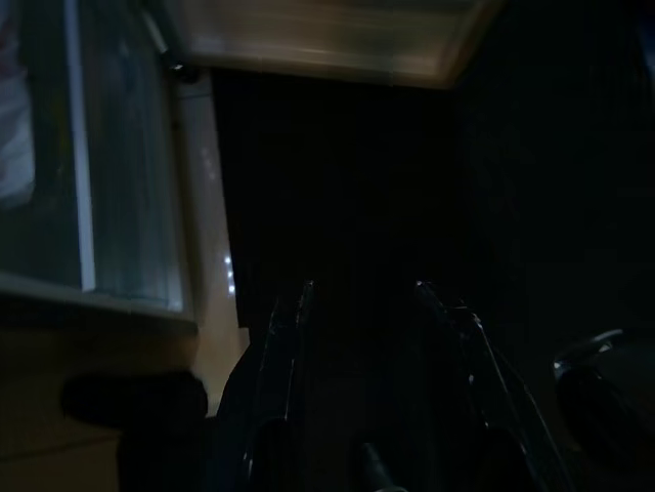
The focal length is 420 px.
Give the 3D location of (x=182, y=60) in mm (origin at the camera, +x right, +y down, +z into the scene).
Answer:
(-258, -323, 715)

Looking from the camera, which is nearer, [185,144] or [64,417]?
[64,417]

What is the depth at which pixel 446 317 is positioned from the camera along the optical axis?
0.084 m

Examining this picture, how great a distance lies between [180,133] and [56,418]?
0.470 meters

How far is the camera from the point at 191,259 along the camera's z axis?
660 millimetres

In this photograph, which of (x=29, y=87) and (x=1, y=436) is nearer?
(x=29, y=87)

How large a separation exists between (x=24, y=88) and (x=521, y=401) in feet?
1.520

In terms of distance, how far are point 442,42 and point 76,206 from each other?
0.539m

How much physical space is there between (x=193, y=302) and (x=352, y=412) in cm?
28.4

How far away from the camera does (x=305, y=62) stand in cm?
68.3

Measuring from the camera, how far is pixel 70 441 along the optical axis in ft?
1.808

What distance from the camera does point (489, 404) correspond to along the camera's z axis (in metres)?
0.067

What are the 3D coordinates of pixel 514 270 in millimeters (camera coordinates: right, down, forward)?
(292, 36, 659)

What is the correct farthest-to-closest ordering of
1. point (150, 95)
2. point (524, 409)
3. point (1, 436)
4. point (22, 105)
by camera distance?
point (150, 95) > point (1, 436) > point (22, 105) > point (524, 409)

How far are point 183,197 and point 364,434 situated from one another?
1.527 ft

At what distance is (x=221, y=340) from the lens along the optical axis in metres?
0.611

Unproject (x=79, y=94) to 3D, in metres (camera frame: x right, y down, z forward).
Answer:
(-0.260, -0.157, 0.424)

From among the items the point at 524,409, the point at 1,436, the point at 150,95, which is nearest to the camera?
the point at 524,409

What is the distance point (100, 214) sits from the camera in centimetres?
44.0

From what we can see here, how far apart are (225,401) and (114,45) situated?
23.44 inches

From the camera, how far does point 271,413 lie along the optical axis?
0.065 m

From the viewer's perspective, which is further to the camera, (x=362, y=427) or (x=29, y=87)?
(x=362, y=427)

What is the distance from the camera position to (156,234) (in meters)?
0.584
